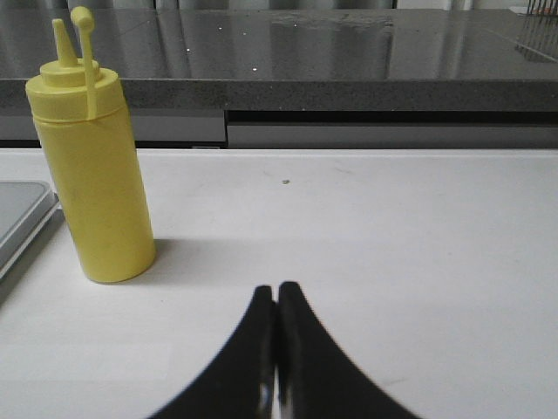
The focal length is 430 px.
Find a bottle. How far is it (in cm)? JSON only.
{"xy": [80, 113], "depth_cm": 28.4}
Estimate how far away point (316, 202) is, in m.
0.470
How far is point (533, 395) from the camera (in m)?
0.269
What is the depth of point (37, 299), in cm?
34.4
